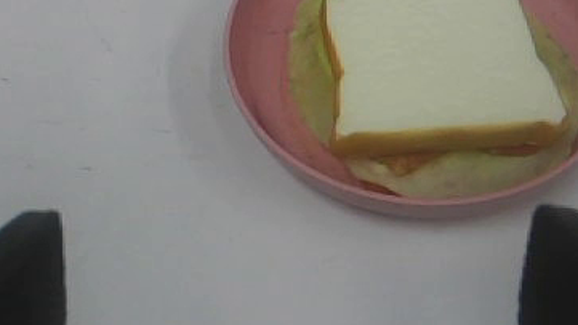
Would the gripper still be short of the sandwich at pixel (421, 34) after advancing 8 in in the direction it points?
Yes
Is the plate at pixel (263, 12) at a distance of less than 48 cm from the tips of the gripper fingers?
Yes
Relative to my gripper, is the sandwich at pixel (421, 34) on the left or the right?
Right
